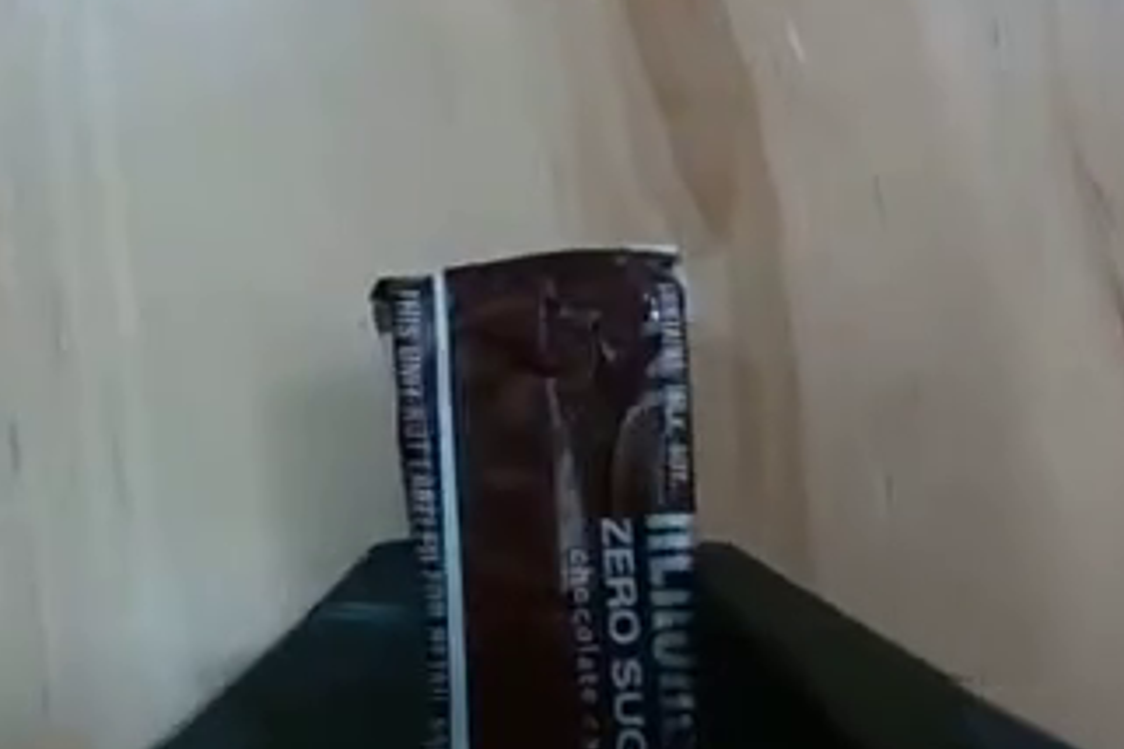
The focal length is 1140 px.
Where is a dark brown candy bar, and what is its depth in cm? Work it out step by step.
Location: (533, 337)
Opposite edges: (427, 581), (692, 562)
Size in the image = sqrt((692 - 427)**2 + (581 - 562)**2) = 266 px
True size ~ 2.0 cm
Depth = focal length * true size / size in the image = 1140 * 2.0 / 266 = 8.6 cm
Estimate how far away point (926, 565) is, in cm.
10.1
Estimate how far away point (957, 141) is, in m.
0.109
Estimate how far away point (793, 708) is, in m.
0.078
